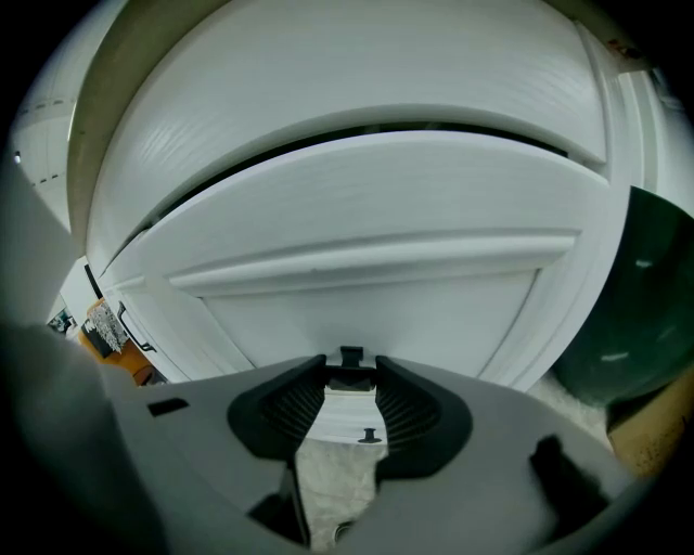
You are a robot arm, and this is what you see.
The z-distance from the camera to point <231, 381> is 5.7 centimetres.
